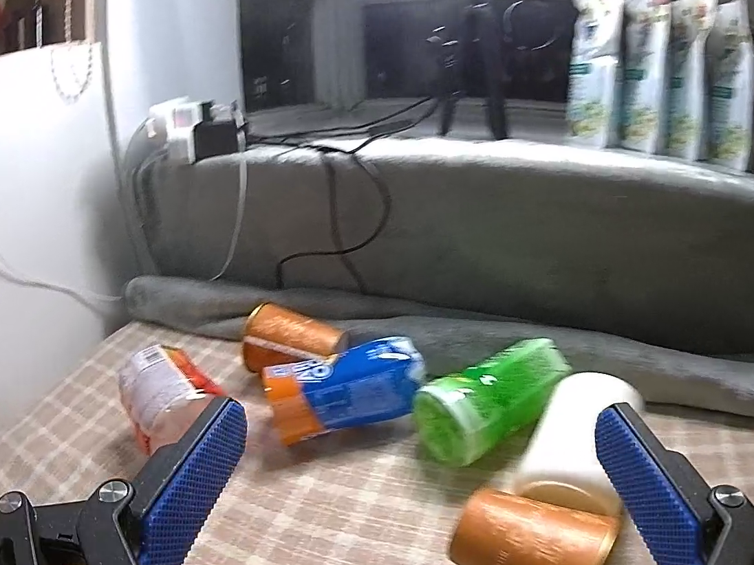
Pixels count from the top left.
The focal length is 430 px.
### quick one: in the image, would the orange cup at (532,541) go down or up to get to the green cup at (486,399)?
up

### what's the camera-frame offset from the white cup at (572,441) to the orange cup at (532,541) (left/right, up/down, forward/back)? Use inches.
left 1.4in, down 1.4in, back 2.0in

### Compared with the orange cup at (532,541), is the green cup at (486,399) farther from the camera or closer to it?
farther

